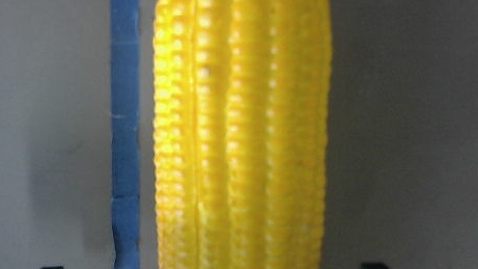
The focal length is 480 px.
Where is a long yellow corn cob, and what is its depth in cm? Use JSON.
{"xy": [243, 42], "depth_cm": 11.9}
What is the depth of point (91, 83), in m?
0.166
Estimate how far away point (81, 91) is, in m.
0.167
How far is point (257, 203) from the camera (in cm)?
12.5
